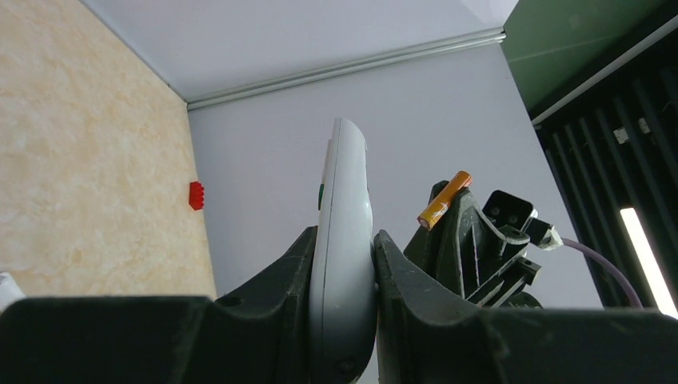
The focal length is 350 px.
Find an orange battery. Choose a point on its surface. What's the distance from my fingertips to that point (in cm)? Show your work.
Where the fingertips would meet: at (344, 237), depth ≈ 14.9 cm
Orange battery: at (439, 206), depth ≈ 20.5 cm
Forward = object depth − fingertip depth = 20.5 − 14.9 = 5.6 cm
Right of the fingertips ≈ 5.6 cm
Down from the fingertips ≈ -1.1 cm
Straight-line distance = √(forward² + right² + down²) = √(5.6² + 5.6² + (-1.1)²) = 8.0 cm
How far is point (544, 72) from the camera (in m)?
1.993
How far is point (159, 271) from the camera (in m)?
0.610
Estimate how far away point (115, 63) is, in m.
0.629
